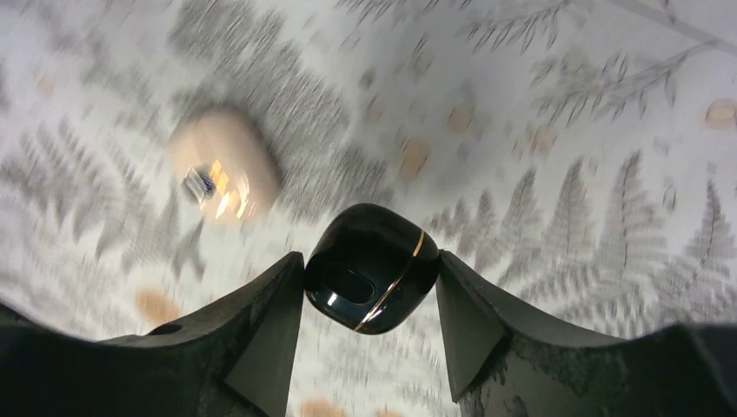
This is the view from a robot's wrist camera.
the surface at <606, 322> camera distance	17.9 centimeters
the surface at <250, 17> z-depth	15.5 centimeters
the surface at <510, 307> z distance from camera	8.6 centimeters
estimated depth of the surface at <622, 324>	17.7 centimeters
the surface at <530, 234> depth from viewpoint	16.8 centimeters
direct distance the surface at <144, 207>–the surface at <250, 17>	13.6 centimeters
the surface at <293, 334> camera distance	12.3 centimeters
